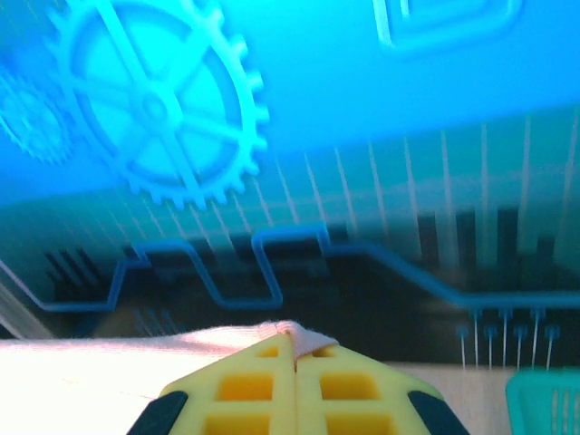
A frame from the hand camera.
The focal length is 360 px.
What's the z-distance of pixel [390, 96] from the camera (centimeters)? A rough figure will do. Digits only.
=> 35
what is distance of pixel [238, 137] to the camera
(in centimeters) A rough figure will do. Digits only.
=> 42
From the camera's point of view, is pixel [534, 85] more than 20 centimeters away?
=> Yes.
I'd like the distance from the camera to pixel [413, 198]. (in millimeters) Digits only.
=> 410
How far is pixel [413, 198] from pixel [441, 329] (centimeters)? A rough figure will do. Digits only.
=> 23
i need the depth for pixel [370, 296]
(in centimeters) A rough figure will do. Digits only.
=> 52
